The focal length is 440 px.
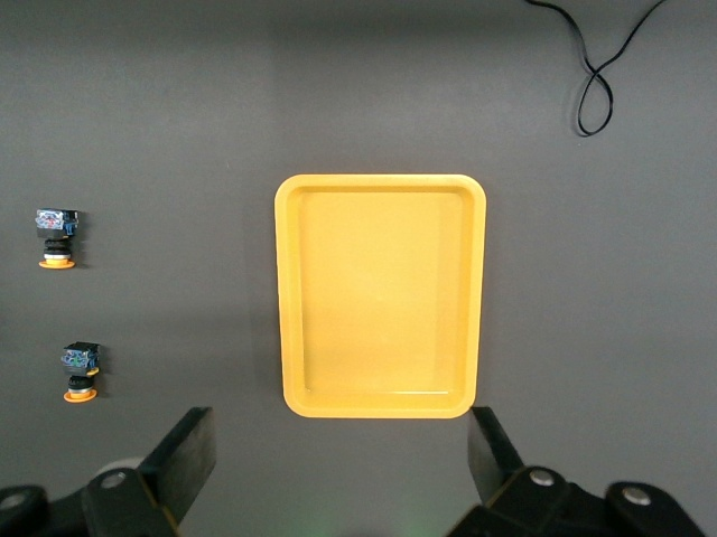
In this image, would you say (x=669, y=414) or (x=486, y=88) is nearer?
(x=486, y=88)

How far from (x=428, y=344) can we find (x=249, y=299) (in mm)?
258

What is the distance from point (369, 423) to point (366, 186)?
345 millimetres

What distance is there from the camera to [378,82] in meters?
0.54

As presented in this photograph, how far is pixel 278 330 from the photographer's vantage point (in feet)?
2.01

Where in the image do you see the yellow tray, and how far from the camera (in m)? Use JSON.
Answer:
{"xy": [382, 298], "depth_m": 0.597}

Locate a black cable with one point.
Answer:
(593,77)

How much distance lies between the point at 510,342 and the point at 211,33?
0.56m

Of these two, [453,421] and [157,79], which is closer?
[157,79]

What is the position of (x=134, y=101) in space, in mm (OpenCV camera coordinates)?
(-291, -217, 552)

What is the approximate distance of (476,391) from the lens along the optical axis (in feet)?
2.04

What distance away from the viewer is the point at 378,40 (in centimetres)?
53.1

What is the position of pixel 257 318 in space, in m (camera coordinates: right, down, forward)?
(-0.147, 0.068, 0.609)

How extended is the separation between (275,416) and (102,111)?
479mm

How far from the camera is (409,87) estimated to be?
54.1cm

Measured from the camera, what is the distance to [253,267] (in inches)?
23.38

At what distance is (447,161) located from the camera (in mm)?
559

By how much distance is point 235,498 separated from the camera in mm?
672
